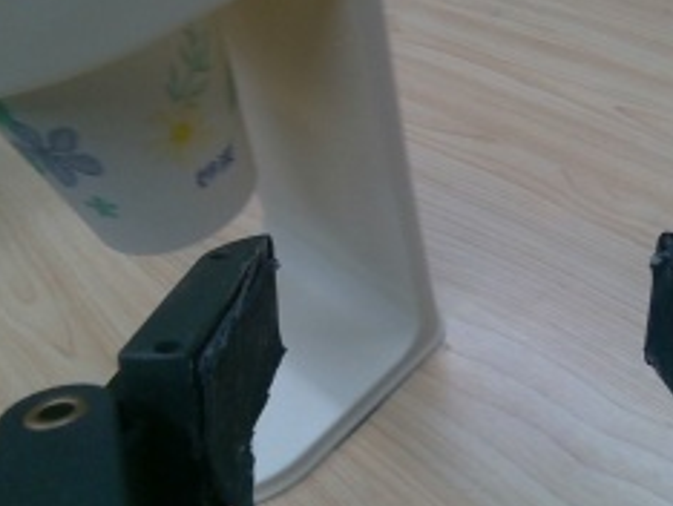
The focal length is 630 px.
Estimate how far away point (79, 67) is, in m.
0.114
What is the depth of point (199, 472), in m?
0.069
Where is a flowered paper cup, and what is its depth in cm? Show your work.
Location: (130, 133)
Edge pixels: (53, 186), (236, 117)
Size in pixels = √((236 − 53)² + (186 − 117)²) = 196 px
Physical size ≈ 4.9 cm
Depth = focal length × physical size ÷ size in pixels = 630 × 4.9 ÷ 196 = 15.8 cm
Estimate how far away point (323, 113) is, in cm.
19.3
